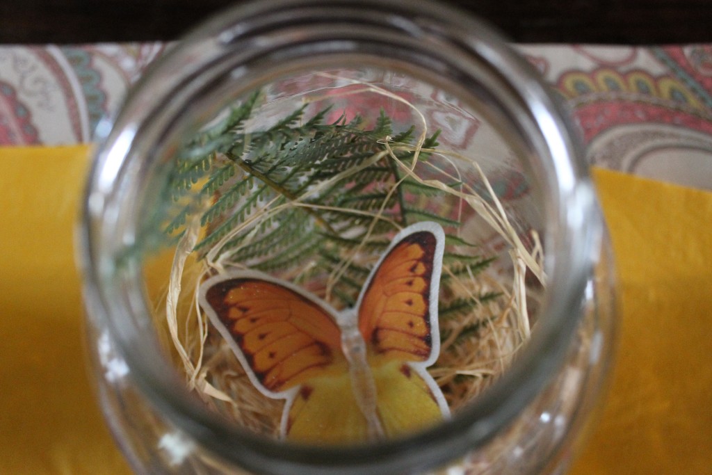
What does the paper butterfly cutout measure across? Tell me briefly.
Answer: That'd be about 5.0 cm.
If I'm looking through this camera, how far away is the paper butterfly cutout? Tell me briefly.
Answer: I'd estimate 24.9 cm.
